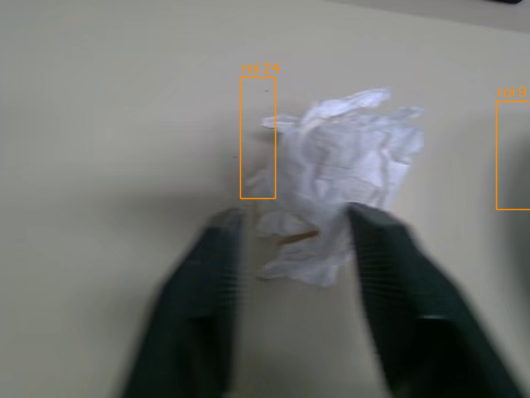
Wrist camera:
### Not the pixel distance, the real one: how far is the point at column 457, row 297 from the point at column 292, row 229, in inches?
That's roughly 2.1 inches.

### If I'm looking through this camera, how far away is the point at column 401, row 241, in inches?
Around 2.9 inches.

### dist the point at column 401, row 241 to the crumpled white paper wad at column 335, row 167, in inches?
Around 1.5 inches.

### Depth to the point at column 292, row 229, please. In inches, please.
It's roughly 4.3 inches from the lens.

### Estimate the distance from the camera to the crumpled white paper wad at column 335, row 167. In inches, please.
4.1 inches, roughly.

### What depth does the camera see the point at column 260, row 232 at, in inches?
It's 4.6 inches away.

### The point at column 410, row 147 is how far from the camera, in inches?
Somewhere near 4.7 inches.

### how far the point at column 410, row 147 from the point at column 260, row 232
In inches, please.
roughly 2.5 inches

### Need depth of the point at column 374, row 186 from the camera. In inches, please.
The point at column 374, row 186 sits about 4.3 inches away.

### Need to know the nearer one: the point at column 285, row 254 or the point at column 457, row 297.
The point at column 457, row 297 is closest.

